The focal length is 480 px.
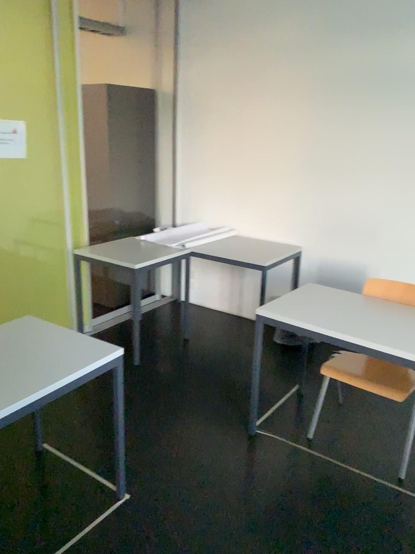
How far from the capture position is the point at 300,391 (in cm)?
305

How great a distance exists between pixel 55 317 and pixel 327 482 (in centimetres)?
223

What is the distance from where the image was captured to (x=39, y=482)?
87.5 inches

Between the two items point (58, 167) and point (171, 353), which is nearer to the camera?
point (58, 167)

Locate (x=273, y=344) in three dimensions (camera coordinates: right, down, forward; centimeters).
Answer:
(50, 52, 370)

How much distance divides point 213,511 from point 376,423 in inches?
44.8

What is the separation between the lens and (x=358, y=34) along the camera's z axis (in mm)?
3149

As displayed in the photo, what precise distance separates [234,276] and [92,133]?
167cm

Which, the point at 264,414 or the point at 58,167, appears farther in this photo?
the point at 58,167

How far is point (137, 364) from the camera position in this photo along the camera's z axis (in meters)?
3.35

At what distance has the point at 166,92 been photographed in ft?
13.6

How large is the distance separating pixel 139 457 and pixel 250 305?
200 centimetres

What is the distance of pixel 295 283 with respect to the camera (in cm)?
381

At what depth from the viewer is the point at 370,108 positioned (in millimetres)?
3215

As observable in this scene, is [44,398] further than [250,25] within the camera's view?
No

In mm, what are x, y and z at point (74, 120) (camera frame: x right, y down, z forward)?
(-917, -1075, 3282)

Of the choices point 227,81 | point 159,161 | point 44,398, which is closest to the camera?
point 44,398

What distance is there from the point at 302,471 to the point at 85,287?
218 centimetres

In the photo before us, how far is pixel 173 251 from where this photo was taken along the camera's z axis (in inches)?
137

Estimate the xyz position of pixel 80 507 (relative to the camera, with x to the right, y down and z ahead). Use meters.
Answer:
(-0.55, 0.99, 2.09)

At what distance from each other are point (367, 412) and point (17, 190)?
8.40ft

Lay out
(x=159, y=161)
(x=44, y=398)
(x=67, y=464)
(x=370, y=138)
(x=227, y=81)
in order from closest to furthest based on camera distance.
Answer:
(x=44, y=398) → (x=67, y=464) → (x=370, y=138) → (x=227, y=81) → (x=159, y=161)

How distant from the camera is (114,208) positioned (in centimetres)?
414
